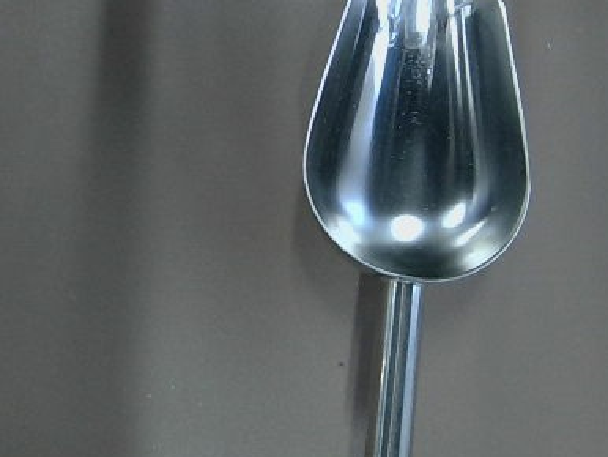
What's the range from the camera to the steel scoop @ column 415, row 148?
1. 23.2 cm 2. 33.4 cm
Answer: 2.
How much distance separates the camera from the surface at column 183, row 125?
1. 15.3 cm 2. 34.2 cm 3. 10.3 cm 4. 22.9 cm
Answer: 2.
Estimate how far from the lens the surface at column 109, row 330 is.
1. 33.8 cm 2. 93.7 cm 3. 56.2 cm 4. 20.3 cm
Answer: 1.
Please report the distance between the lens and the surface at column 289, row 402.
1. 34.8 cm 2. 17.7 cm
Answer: 1.
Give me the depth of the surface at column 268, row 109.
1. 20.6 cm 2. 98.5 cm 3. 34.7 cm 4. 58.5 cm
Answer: 3.
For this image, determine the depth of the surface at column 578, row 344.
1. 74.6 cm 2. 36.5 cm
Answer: 2.
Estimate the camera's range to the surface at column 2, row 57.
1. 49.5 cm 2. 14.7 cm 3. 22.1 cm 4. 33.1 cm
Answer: 4.
